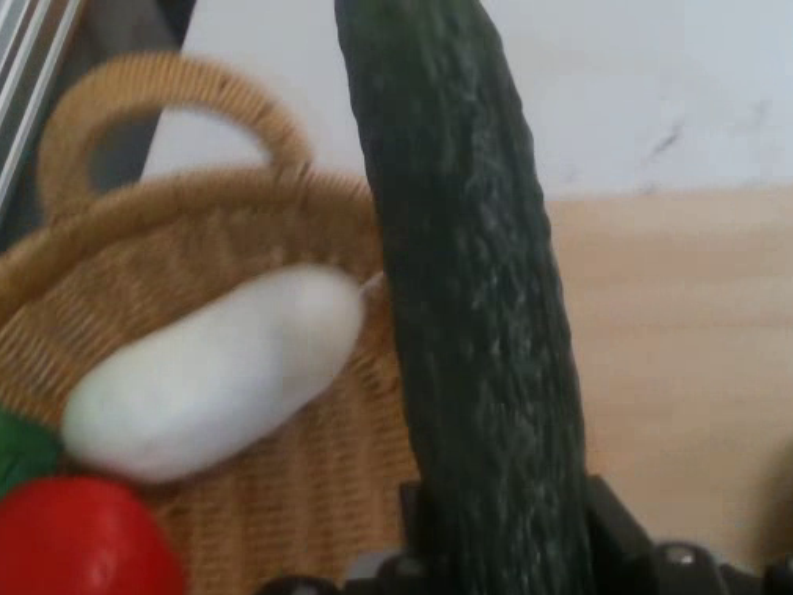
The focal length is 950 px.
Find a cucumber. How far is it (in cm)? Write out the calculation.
Location: (492, 393)
Edges: (398, 350), (567, 323)
Span in pixels = sqrt((567 - 398)^2 + (350 - 323)^2) = 171 px
True span ≈ 2.8 cm
Distance = focal length * true span / span in pixels = 950 * 2.8 / 171 = 15.6 cm
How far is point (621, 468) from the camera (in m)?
0.374
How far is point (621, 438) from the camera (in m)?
0.379
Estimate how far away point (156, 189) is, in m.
0.405
